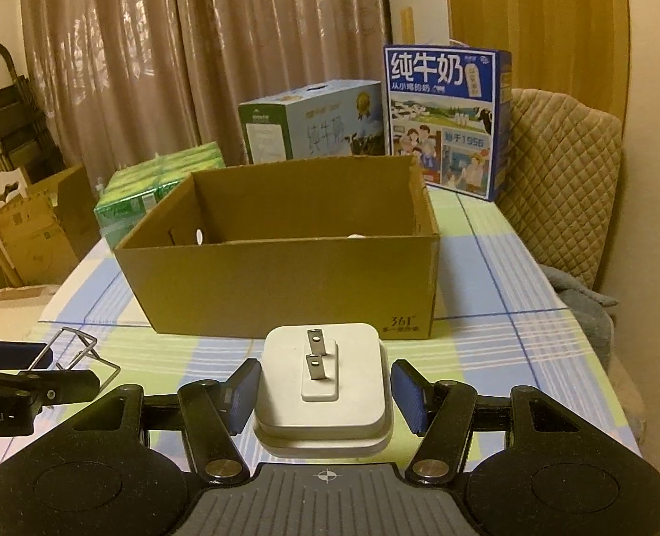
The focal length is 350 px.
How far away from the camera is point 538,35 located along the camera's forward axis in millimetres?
537

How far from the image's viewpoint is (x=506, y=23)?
53.5 centimetres

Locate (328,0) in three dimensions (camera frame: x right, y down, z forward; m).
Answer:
(-0.005, -1.078, 1.123)

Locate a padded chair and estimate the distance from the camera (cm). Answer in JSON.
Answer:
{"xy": [564, 177], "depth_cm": 65.6}

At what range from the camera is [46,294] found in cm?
99.9

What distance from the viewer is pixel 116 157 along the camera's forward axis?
153.3 cm

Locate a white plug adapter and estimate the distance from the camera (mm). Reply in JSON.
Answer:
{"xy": [325, 385], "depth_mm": 123}

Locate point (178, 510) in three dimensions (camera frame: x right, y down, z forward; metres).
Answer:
(-0.024, 0.038, 0.042)

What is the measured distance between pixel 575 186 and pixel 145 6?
5.802 ft

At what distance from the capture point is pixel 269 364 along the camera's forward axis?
13.5 cm

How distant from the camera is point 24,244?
98.6cm

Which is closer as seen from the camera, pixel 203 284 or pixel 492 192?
pixel 203 284

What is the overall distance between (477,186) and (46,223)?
1325 mm

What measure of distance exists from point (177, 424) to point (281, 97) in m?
0.580

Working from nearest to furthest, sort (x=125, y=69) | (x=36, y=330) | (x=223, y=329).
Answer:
(x=223, y=329), (x=36, y=330), (x=125, y=69)

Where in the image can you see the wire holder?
[77,347]

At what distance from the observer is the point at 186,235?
0.481m

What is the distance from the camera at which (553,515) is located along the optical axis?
1.47 inches

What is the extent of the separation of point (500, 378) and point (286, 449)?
266 millimetres

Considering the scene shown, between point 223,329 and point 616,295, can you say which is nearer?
point 223,329
